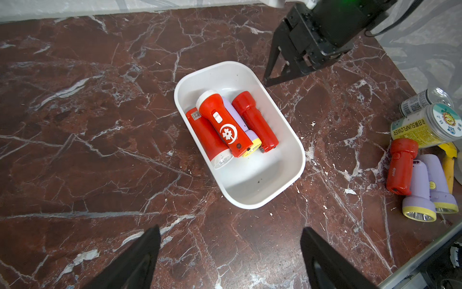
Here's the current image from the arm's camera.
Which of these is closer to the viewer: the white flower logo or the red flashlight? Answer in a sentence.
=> It's the white flower logo.
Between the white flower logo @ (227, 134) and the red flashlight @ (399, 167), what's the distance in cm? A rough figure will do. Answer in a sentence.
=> The distance is about 39cm.
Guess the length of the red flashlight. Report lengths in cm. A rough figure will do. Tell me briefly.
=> About 13cm.
